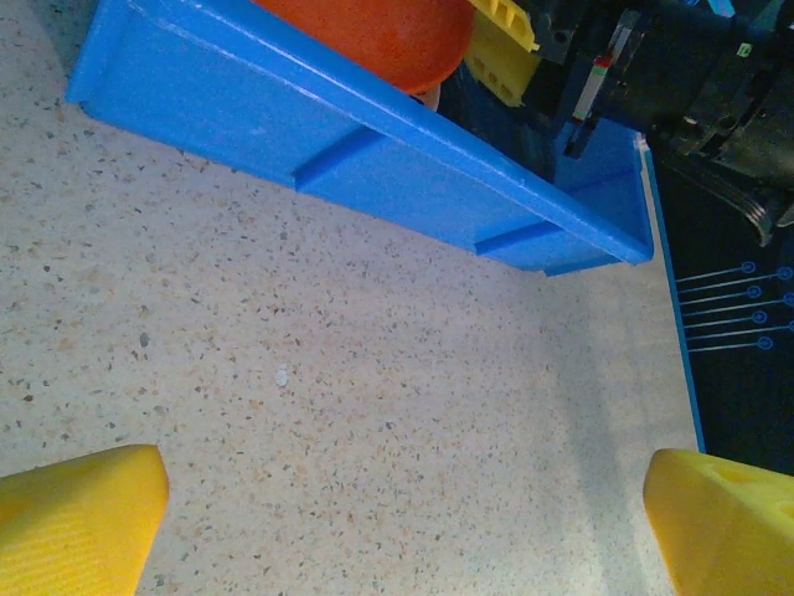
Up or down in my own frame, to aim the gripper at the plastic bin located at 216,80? up
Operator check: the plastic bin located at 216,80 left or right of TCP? left
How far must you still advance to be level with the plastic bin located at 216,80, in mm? 108
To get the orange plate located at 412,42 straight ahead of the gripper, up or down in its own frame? up
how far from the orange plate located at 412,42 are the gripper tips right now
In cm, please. 25.0
